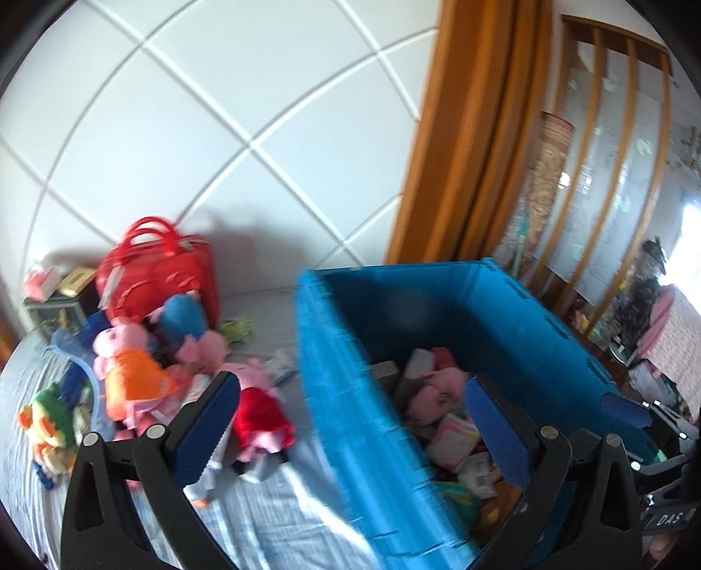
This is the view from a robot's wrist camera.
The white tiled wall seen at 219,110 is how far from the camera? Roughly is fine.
18 inches
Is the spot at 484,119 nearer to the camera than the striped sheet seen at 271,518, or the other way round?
The striped sheet seen at 271,518
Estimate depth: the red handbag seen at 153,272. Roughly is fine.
18 inches
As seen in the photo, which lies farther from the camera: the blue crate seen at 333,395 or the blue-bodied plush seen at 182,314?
The blue-bodied plush
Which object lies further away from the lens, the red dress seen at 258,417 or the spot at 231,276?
The spot at 231,276
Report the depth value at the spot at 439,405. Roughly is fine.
17 inches
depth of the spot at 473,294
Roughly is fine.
22 inches
